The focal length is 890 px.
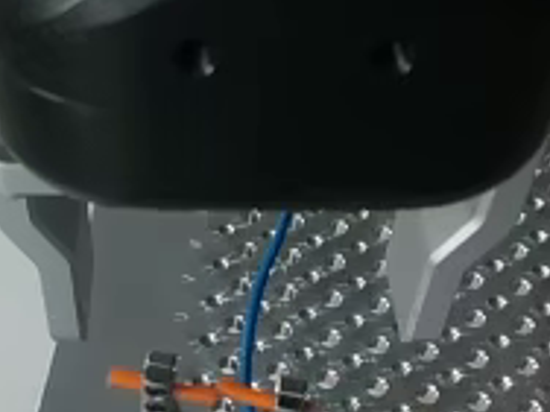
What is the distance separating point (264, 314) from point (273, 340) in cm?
1.3

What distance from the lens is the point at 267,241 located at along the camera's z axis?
1.317 ft

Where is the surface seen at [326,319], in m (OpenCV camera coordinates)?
(0.022, 0.048, 0.378)

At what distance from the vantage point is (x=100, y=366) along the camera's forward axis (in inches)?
13.88

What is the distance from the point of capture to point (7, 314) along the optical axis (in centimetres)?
37.1

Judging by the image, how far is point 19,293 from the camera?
1.244ft

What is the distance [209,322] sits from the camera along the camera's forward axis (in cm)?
37.2

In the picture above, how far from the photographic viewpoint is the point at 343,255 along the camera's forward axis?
403 mm

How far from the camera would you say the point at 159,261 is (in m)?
0.390

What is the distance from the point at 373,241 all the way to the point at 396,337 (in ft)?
0.170

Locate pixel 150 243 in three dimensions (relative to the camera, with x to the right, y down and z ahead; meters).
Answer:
(-0.056, 0.017, 0.396)

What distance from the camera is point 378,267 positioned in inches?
15.76

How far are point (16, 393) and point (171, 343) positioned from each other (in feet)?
0.218

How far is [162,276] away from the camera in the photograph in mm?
385

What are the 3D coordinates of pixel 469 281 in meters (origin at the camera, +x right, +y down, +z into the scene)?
(0.085, 0.034, 0.401)
